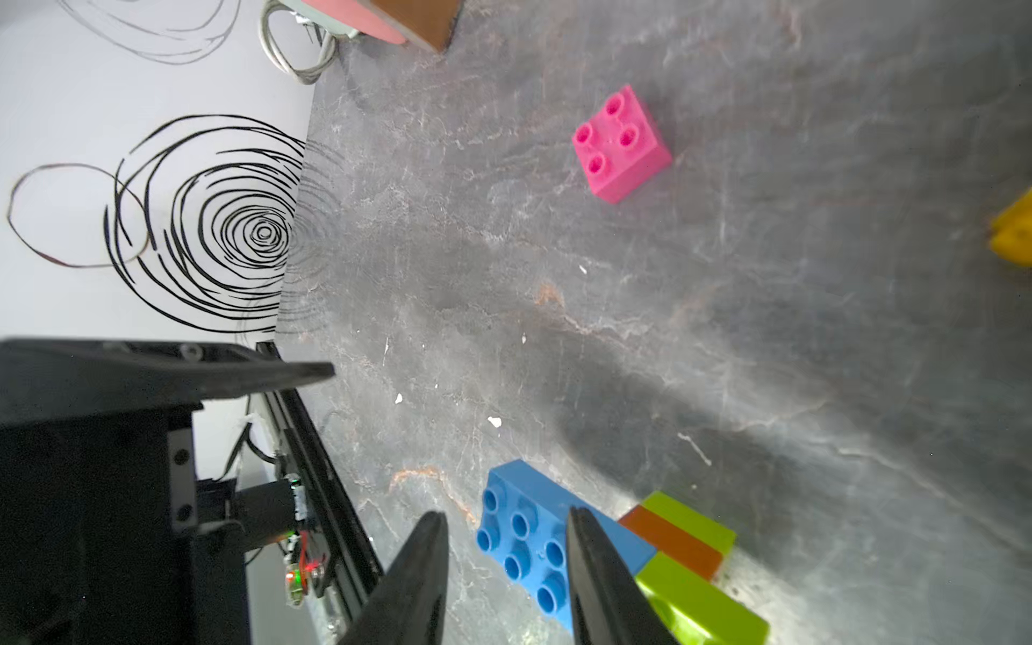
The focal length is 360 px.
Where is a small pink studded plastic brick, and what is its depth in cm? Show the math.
Pixel: (618, 144)
Opposite edges: (595, 116), (643, 182)
Span in pixels = √((643 - 595)² + (182 - 116)²) = 82 px
True span ≈ 3.6 cm
Depth = focal length · true span / span in pixels = 360 · 3.6 / 82 = 15.8 cm
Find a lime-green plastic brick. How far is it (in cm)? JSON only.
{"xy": [693, 522], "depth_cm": 13.8}
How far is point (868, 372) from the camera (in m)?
0.115
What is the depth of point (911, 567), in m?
0.107
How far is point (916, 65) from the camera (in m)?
0.110
